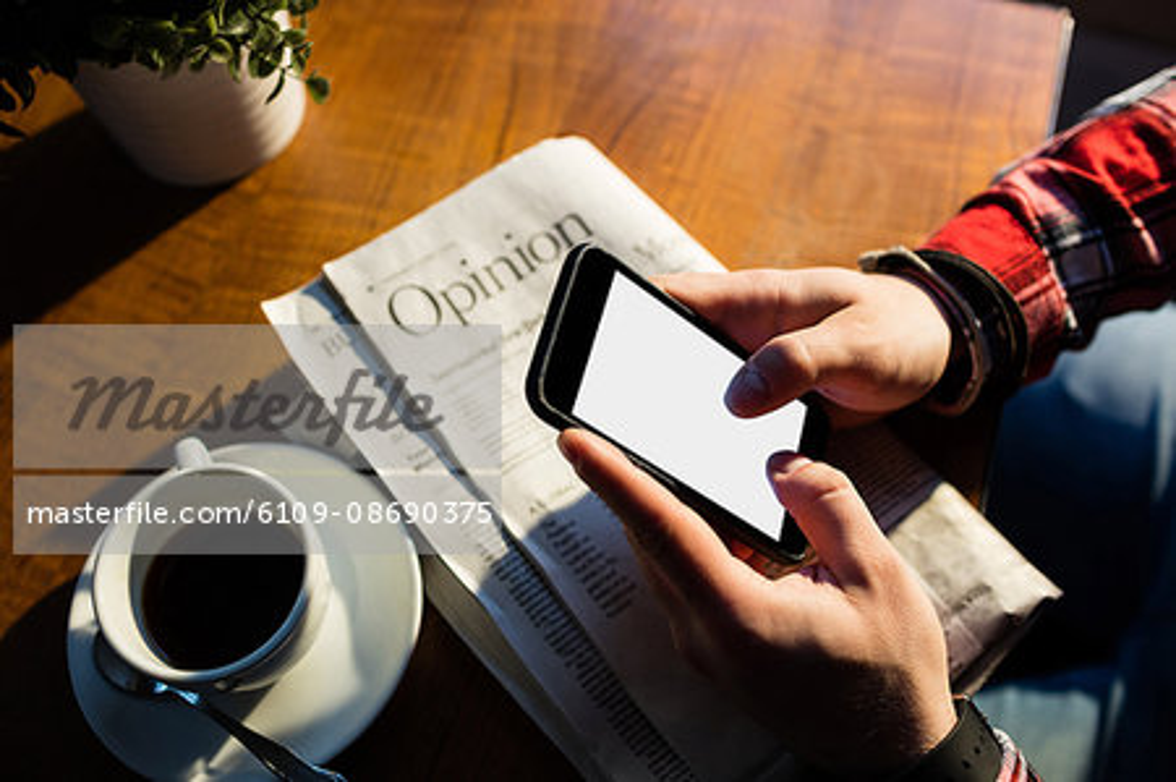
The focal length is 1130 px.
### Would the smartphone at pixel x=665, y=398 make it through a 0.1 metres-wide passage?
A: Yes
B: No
A

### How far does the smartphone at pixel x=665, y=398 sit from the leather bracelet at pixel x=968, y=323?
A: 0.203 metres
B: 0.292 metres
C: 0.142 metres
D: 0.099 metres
C

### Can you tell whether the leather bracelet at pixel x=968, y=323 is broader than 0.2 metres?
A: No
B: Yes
A

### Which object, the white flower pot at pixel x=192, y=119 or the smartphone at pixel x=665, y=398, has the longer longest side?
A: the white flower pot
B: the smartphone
B

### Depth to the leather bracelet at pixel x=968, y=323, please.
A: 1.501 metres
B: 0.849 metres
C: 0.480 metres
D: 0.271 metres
C

